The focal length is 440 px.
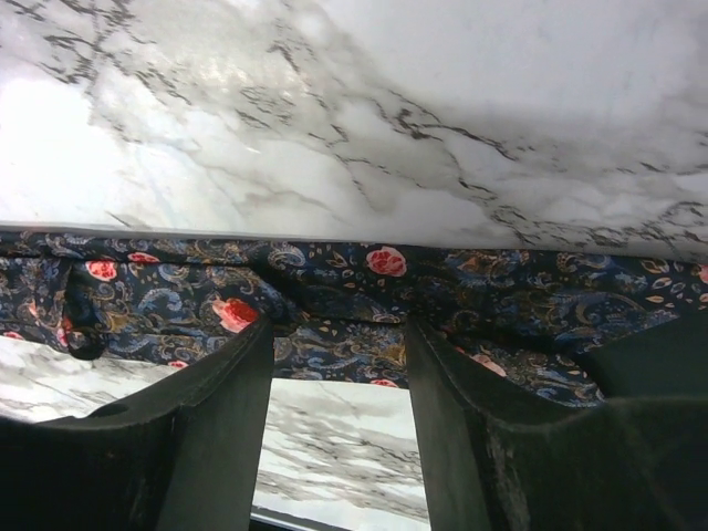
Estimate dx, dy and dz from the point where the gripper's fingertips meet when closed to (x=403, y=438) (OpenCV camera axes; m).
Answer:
(0.028, 0.062, 0.058)

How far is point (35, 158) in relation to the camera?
0.14 m

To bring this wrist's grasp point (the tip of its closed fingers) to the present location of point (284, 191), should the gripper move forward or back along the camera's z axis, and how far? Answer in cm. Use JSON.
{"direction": "back", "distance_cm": 2.2}

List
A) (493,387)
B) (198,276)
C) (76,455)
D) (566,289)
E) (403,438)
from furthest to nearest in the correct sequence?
(403,438), (198,276), (566,289), (493,387), (76,455)

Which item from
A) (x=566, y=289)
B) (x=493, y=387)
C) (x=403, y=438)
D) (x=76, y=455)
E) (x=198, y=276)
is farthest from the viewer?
(x=403, y=438)

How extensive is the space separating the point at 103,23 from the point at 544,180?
11.5 centimetres

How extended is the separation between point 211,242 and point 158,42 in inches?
2.40

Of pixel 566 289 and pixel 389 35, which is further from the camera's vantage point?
pixel 566 289

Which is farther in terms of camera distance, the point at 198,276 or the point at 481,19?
the point at 198,276

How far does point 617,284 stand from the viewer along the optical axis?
0.12 meters

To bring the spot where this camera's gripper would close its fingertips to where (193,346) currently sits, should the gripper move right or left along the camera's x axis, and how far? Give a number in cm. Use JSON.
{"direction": "left", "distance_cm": 6.0}

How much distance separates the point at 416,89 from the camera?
9.9cm

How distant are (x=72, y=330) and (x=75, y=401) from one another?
0.12 metres

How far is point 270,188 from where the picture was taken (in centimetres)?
12.7

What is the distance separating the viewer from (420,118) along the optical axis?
0.10 m

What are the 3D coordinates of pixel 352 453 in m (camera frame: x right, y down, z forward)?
(-0.003, 0.098, 0.229)

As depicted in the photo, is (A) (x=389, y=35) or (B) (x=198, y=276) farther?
(B) (x=198, y=276)

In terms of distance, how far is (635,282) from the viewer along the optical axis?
0.12 metres

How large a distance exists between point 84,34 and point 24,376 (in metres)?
0.23

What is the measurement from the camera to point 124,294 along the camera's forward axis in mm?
161

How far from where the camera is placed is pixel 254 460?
0.12 meters

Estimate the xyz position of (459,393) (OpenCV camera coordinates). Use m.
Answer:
(0.019, 0.023, 0.081)

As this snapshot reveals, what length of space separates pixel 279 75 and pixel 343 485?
0.24 meters

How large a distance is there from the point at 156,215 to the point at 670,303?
15.7 cm

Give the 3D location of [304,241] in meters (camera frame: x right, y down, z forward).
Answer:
(-0.017, -0.008, 0.138)

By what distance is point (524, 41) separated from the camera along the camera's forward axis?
0.291 feet

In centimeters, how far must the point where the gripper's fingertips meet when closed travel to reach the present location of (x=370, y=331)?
1.1
